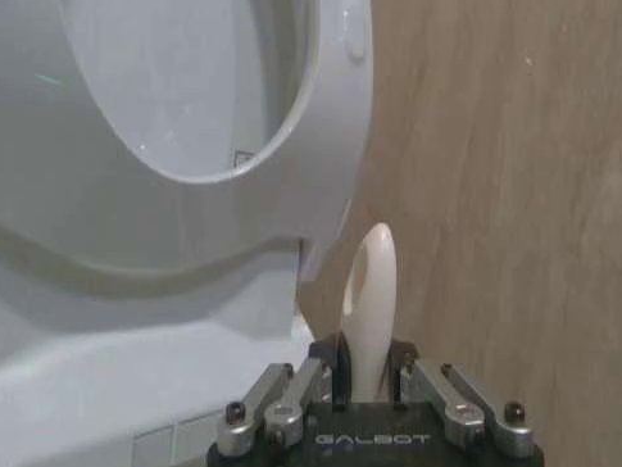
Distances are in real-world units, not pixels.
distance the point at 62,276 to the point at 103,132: 9.7 cm
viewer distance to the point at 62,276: 31.5 cm
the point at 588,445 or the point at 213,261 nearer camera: The point at 213,261
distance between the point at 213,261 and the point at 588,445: 53.5 cm
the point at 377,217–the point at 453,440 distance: 67.6 cm
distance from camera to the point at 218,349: 40.9 cm
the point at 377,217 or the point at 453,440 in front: The point at 453,440
